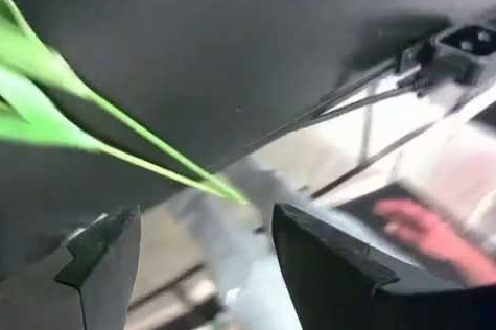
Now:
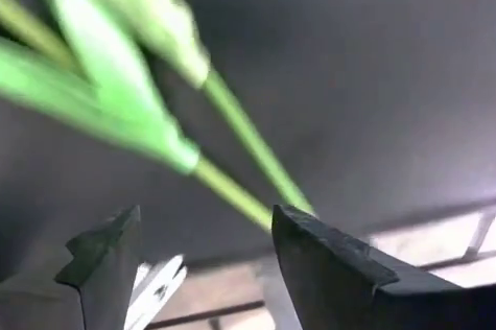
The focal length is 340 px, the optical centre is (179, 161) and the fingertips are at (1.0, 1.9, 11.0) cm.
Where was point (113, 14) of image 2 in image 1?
[14, 69]
